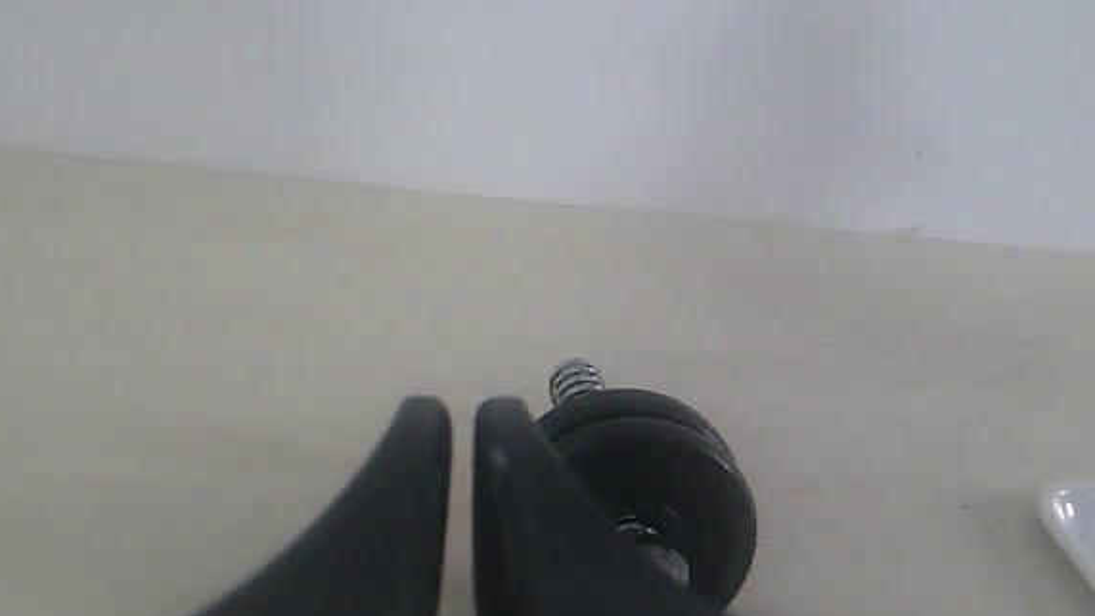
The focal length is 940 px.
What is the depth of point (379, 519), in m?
0.090
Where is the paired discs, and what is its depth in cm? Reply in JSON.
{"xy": [674, 473], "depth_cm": 28.2}
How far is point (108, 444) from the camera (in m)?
0.400
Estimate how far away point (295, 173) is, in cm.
66.5
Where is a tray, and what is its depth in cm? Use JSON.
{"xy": [1072, 519], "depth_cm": 39.1}
